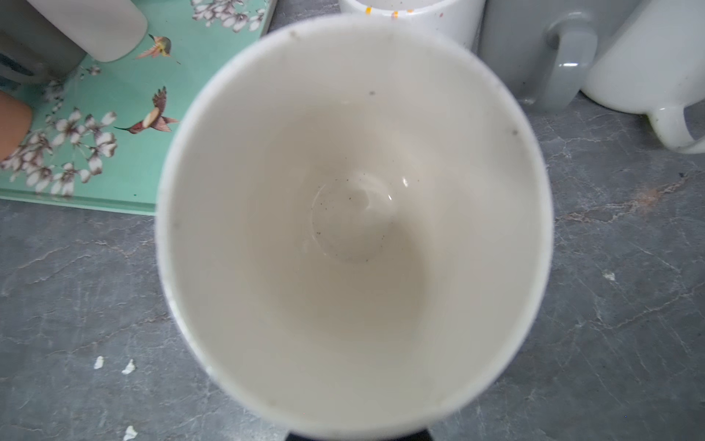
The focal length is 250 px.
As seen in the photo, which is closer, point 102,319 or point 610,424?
point 610,424

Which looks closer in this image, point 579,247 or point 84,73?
point 579,247

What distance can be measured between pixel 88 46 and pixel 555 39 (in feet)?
1.533

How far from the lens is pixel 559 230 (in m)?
0.171

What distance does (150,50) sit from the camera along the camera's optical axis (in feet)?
0.997

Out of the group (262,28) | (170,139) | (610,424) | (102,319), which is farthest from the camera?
(262,28)

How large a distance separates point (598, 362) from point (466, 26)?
0.197 m

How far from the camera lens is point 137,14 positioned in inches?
12.11

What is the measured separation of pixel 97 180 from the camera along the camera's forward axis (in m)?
0.254

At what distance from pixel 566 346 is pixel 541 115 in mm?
156

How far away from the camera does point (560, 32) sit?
0.116 m

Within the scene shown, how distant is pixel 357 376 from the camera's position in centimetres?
6.9

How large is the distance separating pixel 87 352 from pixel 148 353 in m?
0.058

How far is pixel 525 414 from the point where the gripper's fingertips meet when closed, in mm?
124

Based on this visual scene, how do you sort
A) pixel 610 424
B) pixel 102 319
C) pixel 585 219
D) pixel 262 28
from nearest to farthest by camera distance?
1. pixel 610 424
2. pixel 585 219
3. pixel 102 319
4. pixel 262 28

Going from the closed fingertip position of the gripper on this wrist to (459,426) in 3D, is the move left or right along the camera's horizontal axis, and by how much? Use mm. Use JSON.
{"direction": "right", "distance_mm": 60}

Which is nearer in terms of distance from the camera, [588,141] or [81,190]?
[588,141]

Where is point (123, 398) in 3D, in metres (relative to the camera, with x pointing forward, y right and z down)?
(0.187, -0.178, 0.131)

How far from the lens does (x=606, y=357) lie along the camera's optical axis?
14.6 centimetres

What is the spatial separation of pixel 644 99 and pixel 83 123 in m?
0.519

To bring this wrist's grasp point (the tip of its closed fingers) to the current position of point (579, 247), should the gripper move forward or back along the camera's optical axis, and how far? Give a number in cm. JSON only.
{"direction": "forward", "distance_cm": 7.1}

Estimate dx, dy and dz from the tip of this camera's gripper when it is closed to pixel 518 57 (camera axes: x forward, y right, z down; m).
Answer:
(0.054, 0.095, -0.136)

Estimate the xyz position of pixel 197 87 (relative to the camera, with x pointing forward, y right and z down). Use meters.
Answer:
(0.270, -0.177, -0.126)

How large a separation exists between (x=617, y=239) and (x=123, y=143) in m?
0.438

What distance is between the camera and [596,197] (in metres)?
0.173

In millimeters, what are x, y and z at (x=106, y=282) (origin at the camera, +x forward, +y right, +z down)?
(221, -226, 59)

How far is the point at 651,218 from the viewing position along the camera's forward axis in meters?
0.163
